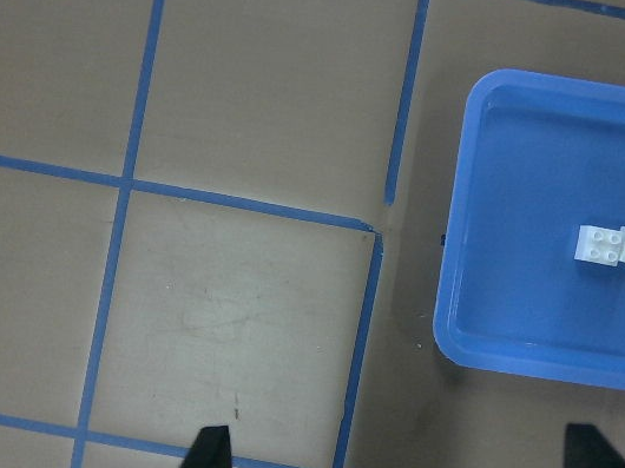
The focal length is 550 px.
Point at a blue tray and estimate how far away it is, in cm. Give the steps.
Pixel: (563, 155)
Opposite edges: (579, 382), (624, 87)
Apparent span = sqrt((624 - 579)^2 + (382 - 87)^2) = 298 px
Actual span ≈ 26.3 cm
Depth = focal length * actual span / apparent span = 550 * 26.3 / 298 = 48.5 cm
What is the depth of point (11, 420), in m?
0.510
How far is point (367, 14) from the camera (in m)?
0.509
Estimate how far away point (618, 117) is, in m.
0.507
